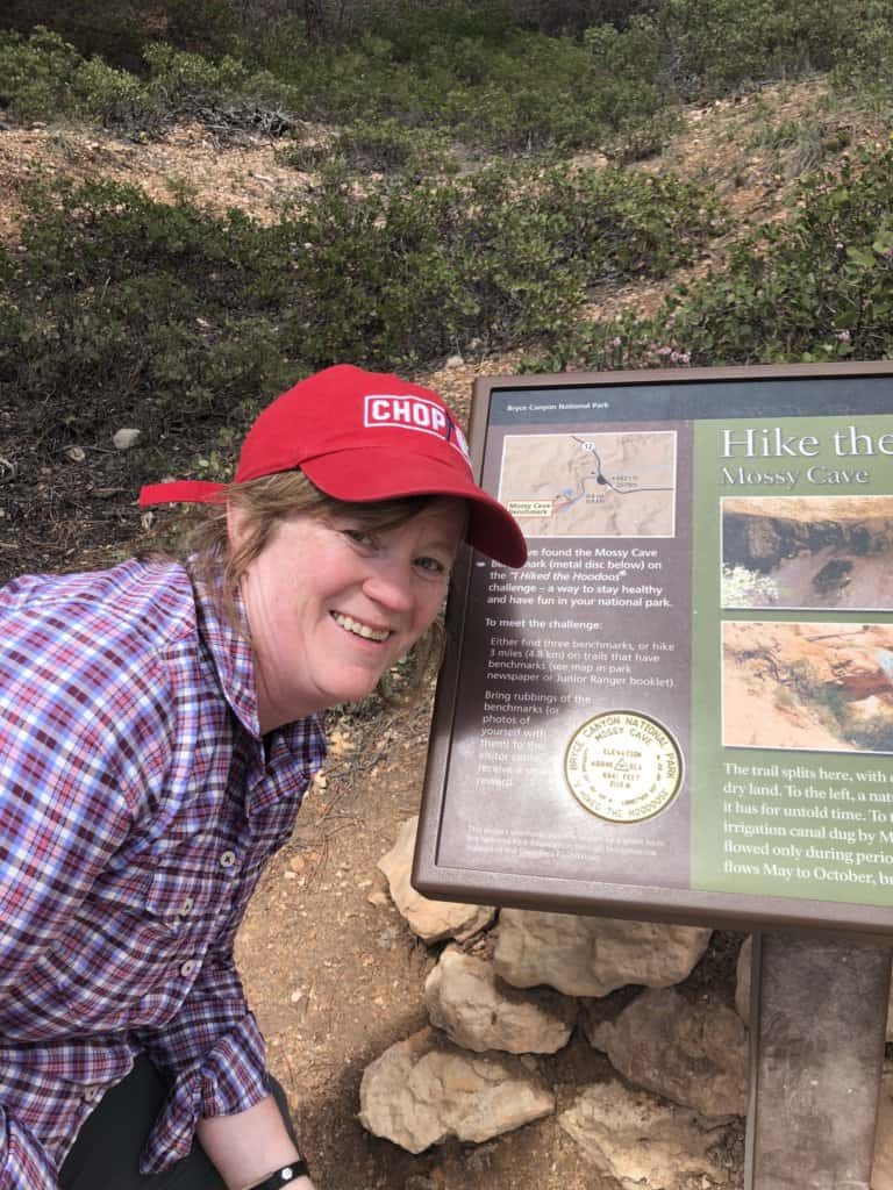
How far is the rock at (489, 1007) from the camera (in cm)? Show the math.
Endpoints: (432, 969), (556, 1053)
Physical size ~ 37.6 cm
Apparent size = sqrt((556 - 432)**2 + (1053 - 969)**2) = 150 px
Focal length ~ 890 px
Depth = focal length * physical size / apparent size = 890 * 37.6 / 150 = 223.1 cm
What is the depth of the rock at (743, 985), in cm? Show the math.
Endpoints: (748, 936), (744, 1024)
Physical size ~ 20.8 cm
Apparent size = sqrt((748 - 744)**2 + (1024 - 936)**2) = 88 px
Depth = focal length * physical size / apparent size = 890 * 20.8 / 88 = 210.4 cm
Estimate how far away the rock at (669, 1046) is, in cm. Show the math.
Endpoints: (592, 1034), (746, 1100)
Physical size ~ 39.7 cm
Apparent size = sqrt((746 - 592)**2 + (1100 - 1034)**2) = 168 px
Depth = focal length * physical size / apparent size = 890 * 39.7 / 168 = 210.3 cm
